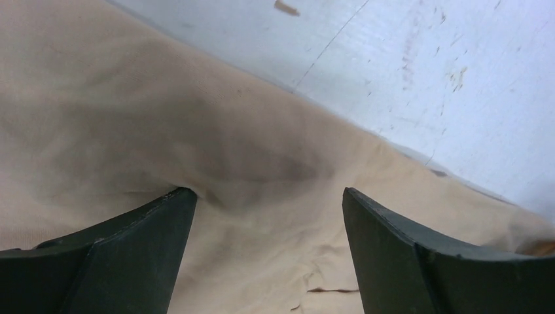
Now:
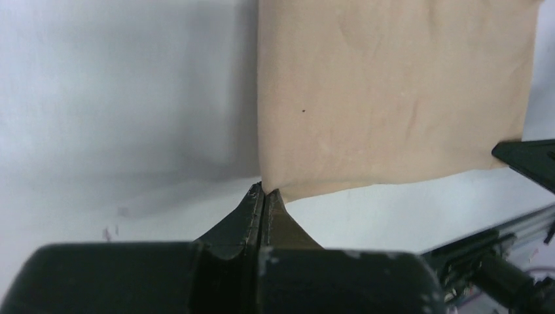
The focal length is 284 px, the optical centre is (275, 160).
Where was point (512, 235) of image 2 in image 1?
out of view
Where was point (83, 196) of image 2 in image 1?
out of view
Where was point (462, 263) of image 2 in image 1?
out of view
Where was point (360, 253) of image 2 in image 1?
on the gripper
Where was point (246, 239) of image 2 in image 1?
on the gripper
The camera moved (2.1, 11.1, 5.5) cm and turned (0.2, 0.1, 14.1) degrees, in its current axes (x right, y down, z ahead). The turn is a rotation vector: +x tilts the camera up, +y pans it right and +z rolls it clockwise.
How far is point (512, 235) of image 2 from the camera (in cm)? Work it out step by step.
Same point in image 1: out of view, so can't triangulate
Estimated depth ≈ 47.9 cm
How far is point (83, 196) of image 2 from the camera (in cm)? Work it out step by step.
Same point in image 1: out of view, so can't triangulate
Estimated depth ≈ 13.5 cm
